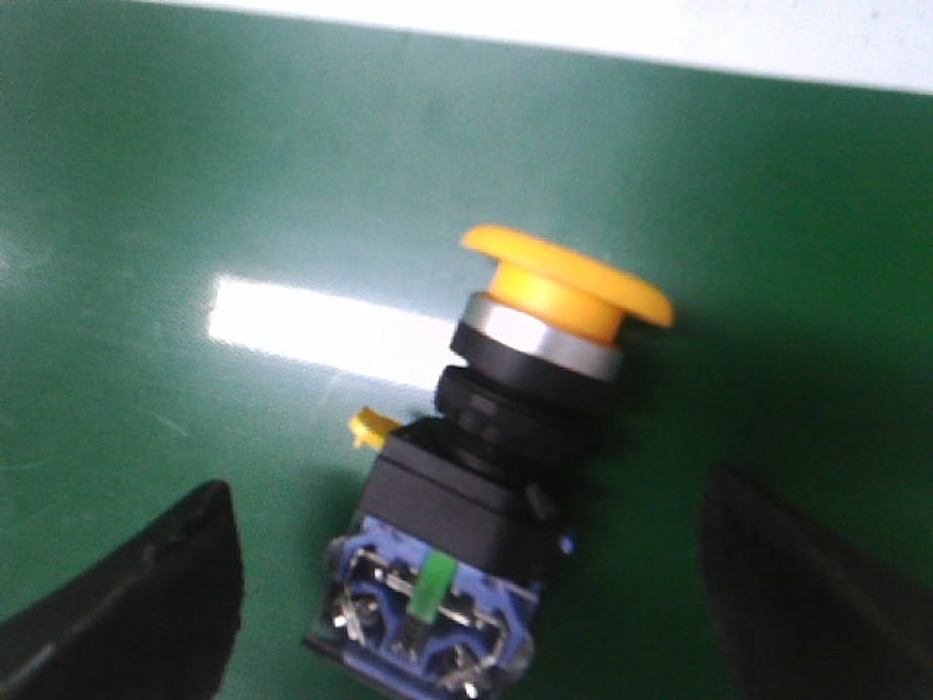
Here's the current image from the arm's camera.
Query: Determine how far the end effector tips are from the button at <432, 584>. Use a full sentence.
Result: The button at <432, 584> lies roughly 1.2 centimetres from the fingertips.
